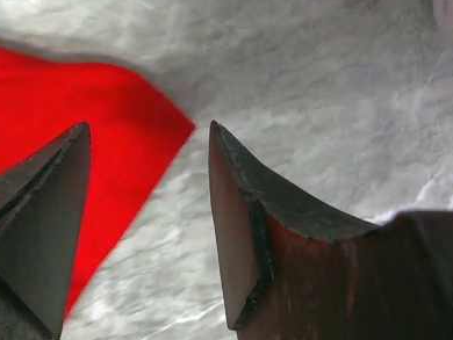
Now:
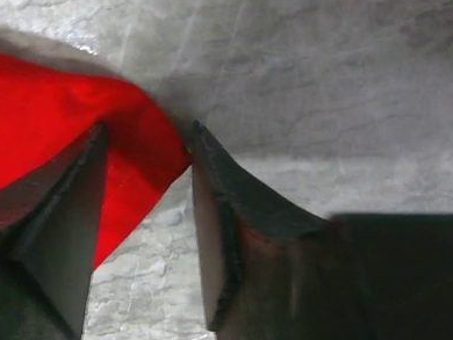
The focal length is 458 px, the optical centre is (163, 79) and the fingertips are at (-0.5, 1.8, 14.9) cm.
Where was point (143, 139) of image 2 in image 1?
[146, 114]
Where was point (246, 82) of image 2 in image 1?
[225, 54]
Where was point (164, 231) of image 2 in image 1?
[174, 199]
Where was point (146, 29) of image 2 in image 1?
[140, 20]
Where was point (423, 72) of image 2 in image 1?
[361, 27]
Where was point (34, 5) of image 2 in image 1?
[48, 11]
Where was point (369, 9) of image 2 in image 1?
out of view
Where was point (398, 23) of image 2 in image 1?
out of view
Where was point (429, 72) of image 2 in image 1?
[366, 26]
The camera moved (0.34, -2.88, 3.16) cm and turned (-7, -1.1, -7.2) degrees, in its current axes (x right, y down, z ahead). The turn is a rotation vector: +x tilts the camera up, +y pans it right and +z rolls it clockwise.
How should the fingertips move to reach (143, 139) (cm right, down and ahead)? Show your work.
Same point in image 1: (146, 114)
Lens distortion: small
Corrected for the turn = (146, 114) rotated by (7, 1.1, 7.2) degrees = (154, 56)
Shift in y = 56 − 139 = -83 px
Pixels from centre = 56 − 79 = -23 px
Depth = (focal length × move down − pixels from centre × move ahead) / shift = (458 × (-2.88) − (-23) × 3.16) / (-83) = (-1319.04 − (-72.68)) / (-83) = -1246.36 / (-83) = 15.0 cm
Right of the camera = (x − centre x) × depth / focal length = (143 − 163) × 15.0 / 458 = -0.7 cm
Down from the camera = (y − centre y) × depth / focal length = (139 − 79) × 15.0 / 458 = 2.0 cm
Offset = (right, down, depth) − fingertips = (-0.7, 2.0, 15.0) − (-0.5, 1.8, 14.9) = (-0.2, 0.2, 0.1) cm
Between the fingers? yes
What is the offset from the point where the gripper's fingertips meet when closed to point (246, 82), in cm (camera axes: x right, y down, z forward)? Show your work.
Same point in image 1: (225, 54)
Lens distortion: small
Corrected for the turn = (225, 54) rotated by (7, 1.1, 7.2) degrees = (241, 6)
Shift in y = 6 − 82 = -76 px
Pixels from centre = 6 − 79 = -73 px
Depth = (focal length × move down − pixels from centre × move ahead) / shift = (458 × (-2.88) − (-73) × 3.16) / (-76) = (-1319.04 − (-230.68)) / (-76) = -1088.36 / (-76) = 14.3 cm
Right of the camera = (x − centre x) × depth / focal length = (246 − 163) × 14.3 / 458 = 2.6 cm
Down from the camera = (y − centre y) × depth / focal length = (82 − 79) × 14.3 / 458 = 0.1 cm
Offset = (right, down, depth) − fingertips = (2.6, 0.1, 14.3) − (-0.5, 1.8, 14.9) = (3.1, -1.7, -0.6) cm
Between the fingers? maybe
